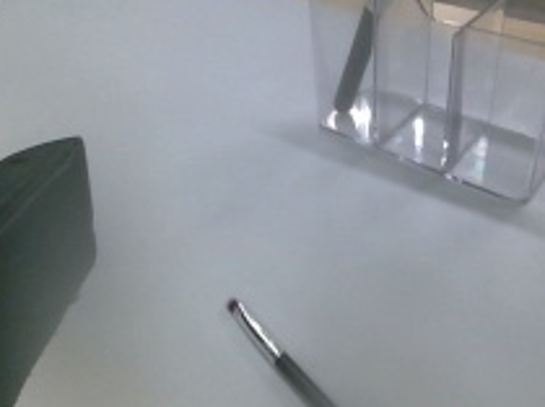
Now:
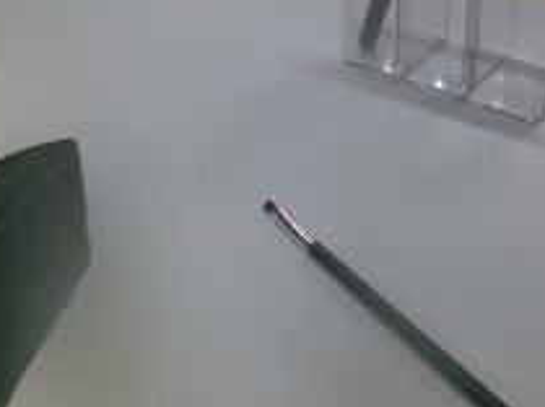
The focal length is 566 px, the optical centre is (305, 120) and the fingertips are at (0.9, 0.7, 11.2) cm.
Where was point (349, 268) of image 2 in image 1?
[320, 386]
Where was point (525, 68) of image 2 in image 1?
[509, 137]
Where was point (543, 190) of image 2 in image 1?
[532, 285]
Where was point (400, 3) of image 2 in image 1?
[377, 69]
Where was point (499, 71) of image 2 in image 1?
[482, 139]
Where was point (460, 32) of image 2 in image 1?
[441, 98]
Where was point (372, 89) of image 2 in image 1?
[347, 159]
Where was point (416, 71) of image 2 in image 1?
[394, 140]
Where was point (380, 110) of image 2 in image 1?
[354, 184]
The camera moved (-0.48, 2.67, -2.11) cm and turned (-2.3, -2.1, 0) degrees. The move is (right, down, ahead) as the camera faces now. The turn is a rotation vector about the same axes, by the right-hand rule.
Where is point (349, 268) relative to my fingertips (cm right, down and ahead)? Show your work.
Match in image 1: (320, 386)
Lens distortion: small
Without the rotation = (320, 386) rotated by (2.3, 2.1, 0) degrees = (340, 359)
Shift in y = 359 - 268 = 91 px
Pixels from centre = 359 - 120 = 239 px
Depth = (focal length * move down - pixels from centre * move ahead) / shift = (566 * 2.67 - 239 * (-2.11)) / 91 = (1511.22 - (-504.29)) / 91 = 2015.51 / 91 = 22.1 cm
Right of the camera = (x - centre x) * depth / focal length = (349 - 305) * 22.1 / 566 = 1.7 cm
Down from the camera = (y - centre y) * depth / focal length = (268 - 120) * 22.1 / 566 = 5.8 cm
Offset = (right, down, depth) - fingertips = (1.7, 5.8, 22.1) - (0.9, 0.7, 11.2) = (0.8, 5.1, 10.9) cm
If I closed now, would that point be between the fingertips? no
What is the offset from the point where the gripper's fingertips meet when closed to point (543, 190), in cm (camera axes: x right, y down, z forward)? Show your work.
Match in image 1: (532, 285)
Lens distortion: small
Without the rotation = (532, 285) rotated by (2.3, 2.1, 0) degrees = (554, 263)
Shift in y = 263 - 190 = 73 px
Pixels from centre = 263 - 120 = 143 px
Depth = (focal length * move down - pixels from centre * move ahead) / shift = (566 * 2.67 - 143 * (-2.11)) / 73 = (1511.22 - (-301.73)) / 73 = 1812.95 / 73 = 24.8 cm
Right of the camera = (x - centre x) * depth / focal length = (543 - 305) * 24.8 / 566 = 10.4 cm
Down from the camera = (y - centre y) * depth / focal length = (190 - 120) * 24.8 / 566 = 3.1 cm
Offset = (right, down, depth) - fingertips = (10.4, 3.1, 24.8) - (0.9, 0.7, 11.2) = (9.5, 2.4, 13.6) cm
If I closed now, would that point be between the fingertips? no
